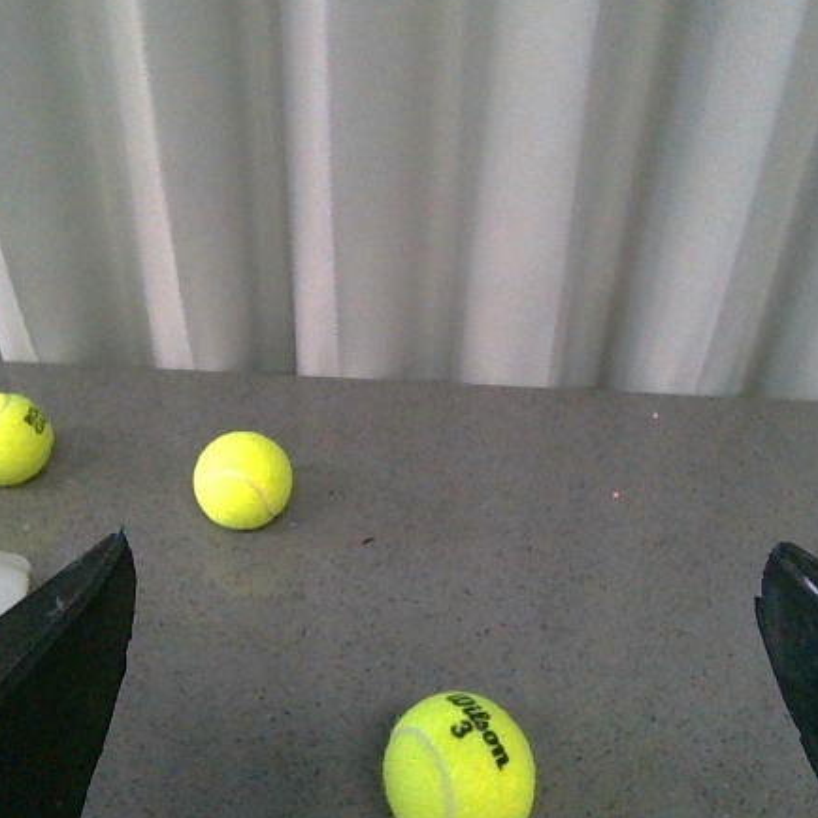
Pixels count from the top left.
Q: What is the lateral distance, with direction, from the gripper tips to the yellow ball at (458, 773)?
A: right by 2.8cm
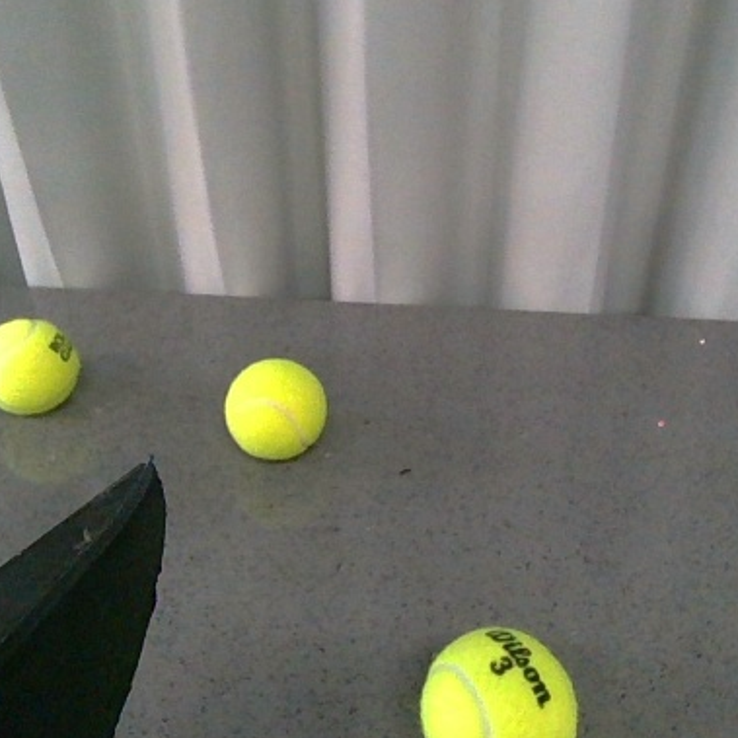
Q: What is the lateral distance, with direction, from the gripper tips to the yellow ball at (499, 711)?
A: right by 2.7cm
